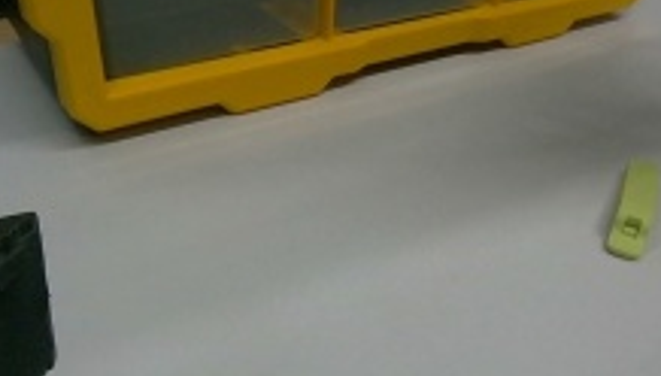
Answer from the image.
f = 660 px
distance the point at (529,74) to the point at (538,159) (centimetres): 9.5
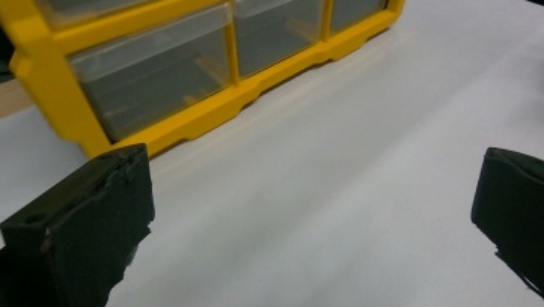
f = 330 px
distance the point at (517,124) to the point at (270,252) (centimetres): 27.2
